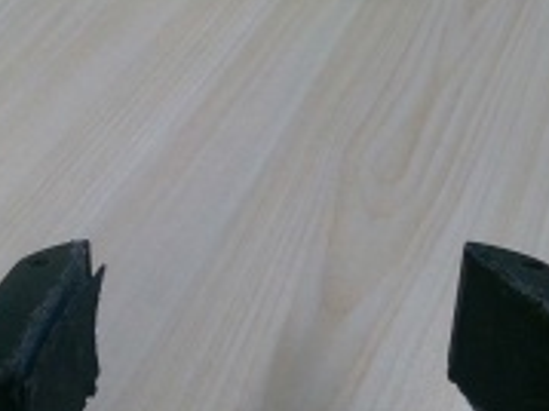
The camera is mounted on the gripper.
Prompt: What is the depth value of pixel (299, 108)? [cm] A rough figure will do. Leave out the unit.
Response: 22

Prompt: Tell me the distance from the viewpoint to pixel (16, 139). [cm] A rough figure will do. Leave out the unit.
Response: 20

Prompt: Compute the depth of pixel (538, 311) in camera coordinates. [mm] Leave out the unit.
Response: 84

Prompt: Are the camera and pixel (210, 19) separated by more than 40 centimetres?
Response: no

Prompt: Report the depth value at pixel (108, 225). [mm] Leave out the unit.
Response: 182

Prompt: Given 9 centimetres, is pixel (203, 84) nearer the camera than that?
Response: no

